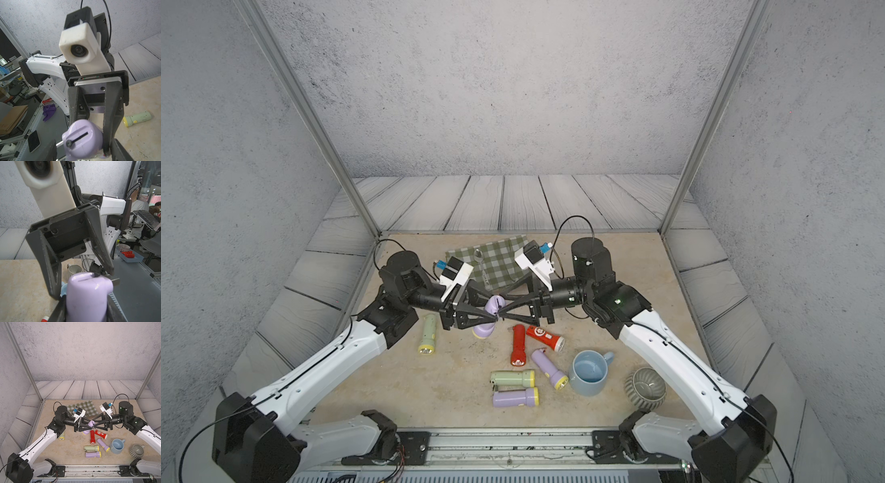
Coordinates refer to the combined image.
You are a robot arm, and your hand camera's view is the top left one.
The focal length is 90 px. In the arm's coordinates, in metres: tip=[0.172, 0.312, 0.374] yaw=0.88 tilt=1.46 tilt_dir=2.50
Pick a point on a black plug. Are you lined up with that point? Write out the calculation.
Black plug: pixel (69, 143)
Where the gripper would land, going straight down: (85, 141)
Error right in the image ~ -0.011 m
Error up in the image ~ -0.005 m
Image right, in the arm's axes = (cos(yaw), sin(yaw)) = (cos(0.88), sin(0.88)) = (0.637, 0.771)
Image up, in the arm's axes = (-sin(yaw), cos(yaw)) = (-0.771, 0.637)
Move = error right * image right + error up * image up = -0.011 * (0.637, 0.771) + (-0.005) * (-0.771, 0.637) = (-0.003, -0.012) m
New position = tip + move = (0.172, 0.312) + (-0.003, -0.012) = (0.169, 0.300) m
Distance to move = sqrt((-0.003)**2 + (-0.012)**2) = 0.012 m
Lined up (within 0.02 m)? 0.012 < 0.02, so yes
